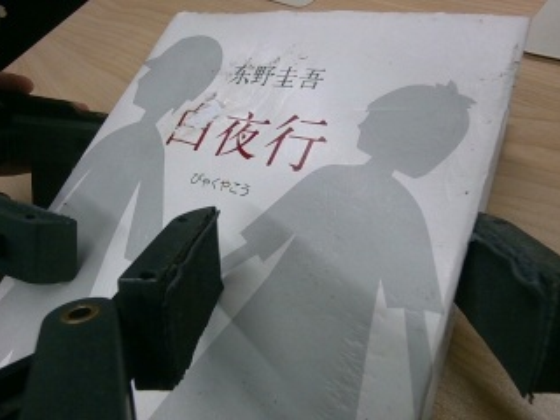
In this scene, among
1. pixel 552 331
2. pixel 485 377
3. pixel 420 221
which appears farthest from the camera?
pixel 485 377

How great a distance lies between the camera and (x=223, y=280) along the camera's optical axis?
0.303 feet

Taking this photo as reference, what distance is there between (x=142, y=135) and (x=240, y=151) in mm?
51

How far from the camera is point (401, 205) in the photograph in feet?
0.278

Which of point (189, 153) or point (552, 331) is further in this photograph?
point (189, 153)

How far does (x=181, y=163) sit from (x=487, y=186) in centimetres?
8.7

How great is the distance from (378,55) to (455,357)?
9.5 cm

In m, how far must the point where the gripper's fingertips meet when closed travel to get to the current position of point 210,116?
0.056

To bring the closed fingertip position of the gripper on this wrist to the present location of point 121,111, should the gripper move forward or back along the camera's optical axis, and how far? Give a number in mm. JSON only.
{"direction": "forward", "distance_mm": 49}

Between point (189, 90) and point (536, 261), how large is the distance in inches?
4.86

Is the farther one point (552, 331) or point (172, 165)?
point (172, 165)

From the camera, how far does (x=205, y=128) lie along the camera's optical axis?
4.90 inches

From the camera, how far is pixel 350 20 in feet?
0.402

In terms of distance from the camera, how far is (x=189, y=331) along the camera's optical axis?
7.2 cm

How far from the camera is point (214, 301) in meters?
0.086

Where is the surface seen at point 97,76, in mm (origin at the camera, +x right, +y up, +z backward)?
(-154, 113, -329)

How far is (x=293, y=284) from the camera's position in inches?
3.35

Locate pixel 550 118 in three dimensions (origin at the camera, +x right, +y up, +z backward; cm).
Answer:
(10.7, 3.6, -14.3)

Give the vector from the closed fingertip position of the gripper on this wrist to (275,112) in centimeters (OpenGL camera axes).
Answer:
(-1.7, 3.5, -0.2)

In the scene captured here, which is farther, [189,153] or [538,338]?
[189,153]

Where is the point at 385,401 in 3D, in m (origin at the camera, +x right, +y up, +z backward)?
(0.020, -0.036, -0.071)

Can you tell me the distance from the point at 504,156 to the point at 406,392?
112 mm

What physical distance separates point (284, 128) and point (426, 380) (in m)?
0.072

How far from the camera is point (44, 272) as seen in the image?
0.117 m

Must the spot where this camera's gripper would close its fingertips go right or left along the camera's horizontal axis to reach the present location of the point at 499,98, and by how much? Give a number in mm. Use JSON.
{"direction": "right", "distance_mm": 38}

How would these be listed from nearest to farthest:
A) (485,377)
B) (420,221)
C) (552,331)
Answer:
(552,331) < (420,221) < (485,377)

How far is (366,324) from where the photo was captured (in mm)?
76
